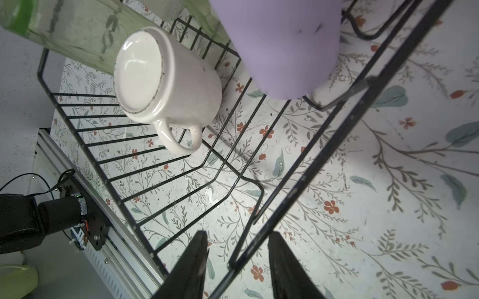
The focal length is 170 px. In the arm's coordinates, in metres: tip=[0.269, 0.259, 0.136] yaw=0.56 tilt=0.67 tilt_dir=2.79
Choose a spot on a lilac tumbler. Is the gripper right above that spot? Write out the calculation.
Lilac tumbler: at (283, 34)
Spot straight below the gripper: (279, 194)
Error right in the picture: about 0.028 m
Error up in the picture: about 0.105 m
Picture right, in the arm's axes = (cos(yaw), sin(yaw)) = (cos(0.56), sin(0.56)) = (0.847, 0.531)
Picture up, in the arm's axes = (-sin(yaw), cos(yaw)) = (-0.531, 0.847)
Move = error right * picture right + error up * picture up = 0.028 * (0.847, 0.531) + 0.105 * (-0.531, 0.847) = (-0.032, 0.104) m
New position = tip + move = (0.269, 0.259) + (-0.032, 0.104) = (0.237, 0.363) m
Distance to move = sqrt((-0.032)^2 + 0.104^2) = 0.109 m
Lined up (within 0.02 m)? 0.109 >= 0.02, so no
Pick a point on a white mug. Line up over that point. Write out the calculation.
White mug: at (167, 83)
Spot straight below the gripper: (279, 194)
Error right in the picture: about -0.070 m
Error up in the picture: about 0.102 m
Picture right, in the arm's axes = (cos(yaw), sin(yaw)) = (cos(0.56), sin(0.56)) = (0.847, 0.531)
Picture up, in the arm's axes = (-sin(yaw), cos(yaw)) = (-0.531, 0.847)
Move = error right * picture right + error up * picture up = -0.070 * (0.847, 0.531) + 0.102 * (-0.531, 0.847) = (-0.113, 0.049) m
New position = tip + move = (0.269, 0.259) + (-0.113, 0.049) = (0.156, 0.308) m
Distance to move = sqrt((-0.113)^2 + 0.049^2) = 0.123 m
Already lined up (within 0.02 m)? 0.123 >= 0.02, so no
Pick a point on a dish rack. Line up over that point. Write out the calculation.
Dish rack: at (375, 83)
Spot straight below the gripper: (279, 194)
Error right in the picture: about 0.065 m
Error up in the picture: about 0.074 m
Picture right, in the arm's axes = (cos(yaw), sin(yaw)) = (cos(0.56), sin(0.56)) = (0.847, 0.531)
Picture up, in the arm's axes = (-sin(yaw), cos(yaw)) = (-0.531, 0.847)
Move = error right * picture right + error up * picture up = 0.065 * (0.847, 0.531) + 0.074 * (-0.531, 0.847) = (0.016, 0.097) m
New position = tip + move = (0.269, 0.259) + (0.016, 0.097) = (0.285, 0.356) m
Distance to move = sqrt(0.016^2 + 0.097^2) = 0.098 m
Already lined up (within 0.02 m)? 0.098 >= 0.02, so no
